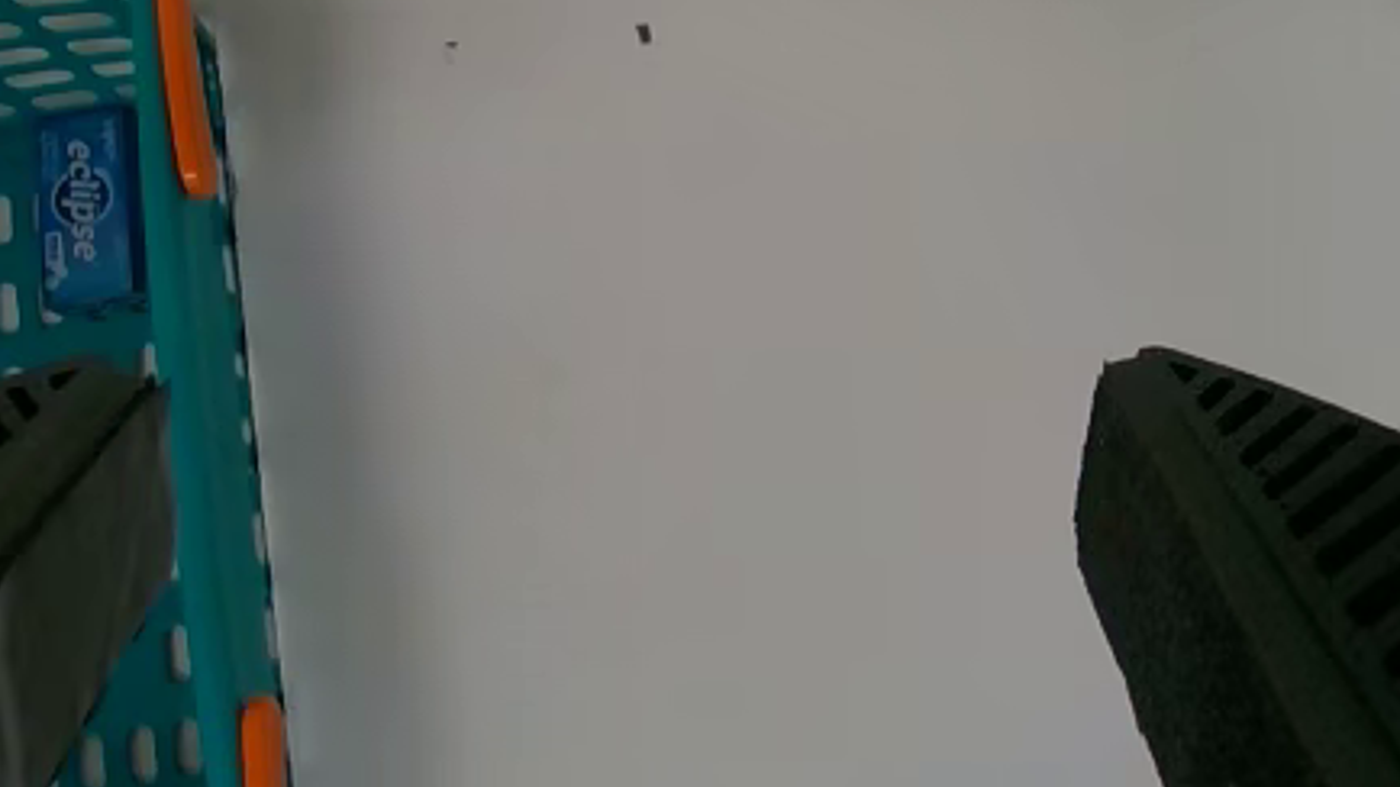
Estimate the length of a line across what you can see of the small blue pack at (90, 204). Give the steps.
Physical size ≈ 7.9 cm
Edge pixels: (85, 115), (96, 311)
Apparent size = √((96 − 85)² + (311 − 115)²) = 196 px
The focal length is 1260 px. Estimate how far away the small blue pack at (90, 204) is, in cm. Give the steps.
Distance from the camera = focal length × physical size / apparent size = 1260 × 7.9 / 196 = 50.8 cm
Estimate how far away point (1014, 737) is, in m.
0.34
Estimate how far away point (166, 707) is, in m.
0.48
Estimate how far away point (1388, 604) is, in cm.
8.1
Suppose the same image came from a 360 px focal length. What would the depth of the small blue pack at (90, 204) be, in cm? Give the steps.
Distance from the camera = focal length × physical size / apparent size = 360 × 7.9 / 196 = 14.5 cm
